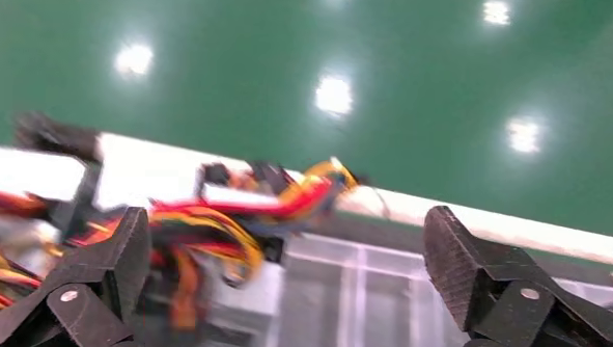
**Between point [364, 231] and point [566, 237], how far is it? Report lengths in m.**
0.203 m

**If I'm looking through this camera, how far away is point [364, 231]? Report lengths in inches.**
16.7 in

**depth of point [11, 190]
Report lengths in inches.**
10.3 in

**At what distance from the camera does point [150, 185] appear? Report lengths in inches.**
11.5 in

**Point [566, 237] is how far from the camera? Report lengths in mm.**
465 mm

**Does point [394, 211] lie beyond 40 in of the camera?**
no

